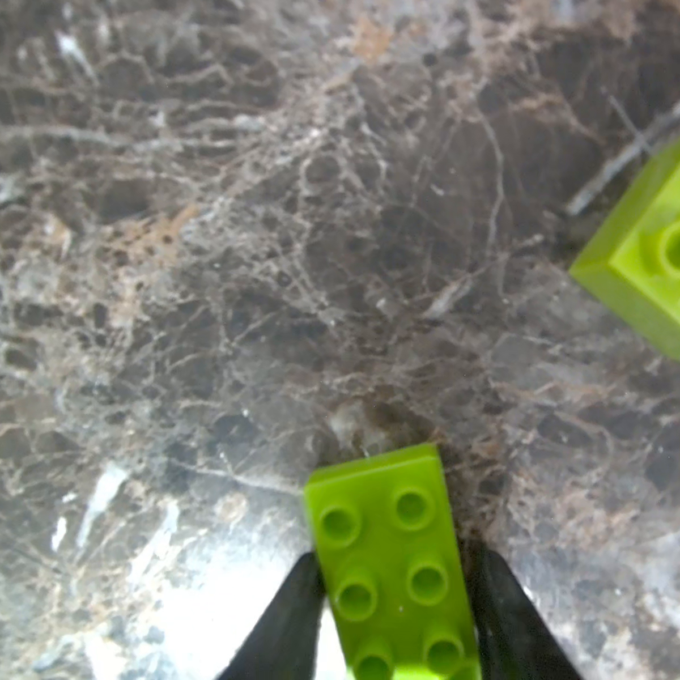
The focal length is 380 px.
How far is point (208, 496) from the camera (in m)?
0.096
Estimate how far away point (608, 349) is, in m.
0.092
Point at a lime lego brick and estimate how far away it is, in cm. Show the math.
Position in the image: (374, 501)
Endpoints: (326, 586), (459, 560)
Size in the image = sqrt((459 - 326)**2 + (586 - 560)**2) = 136 px
True size ~ 3.0 cm
Depth = focal length * true size / size in the image = 380 * 3.0 / 136 = 8.4 cm
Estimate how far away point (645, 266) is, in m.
0.071
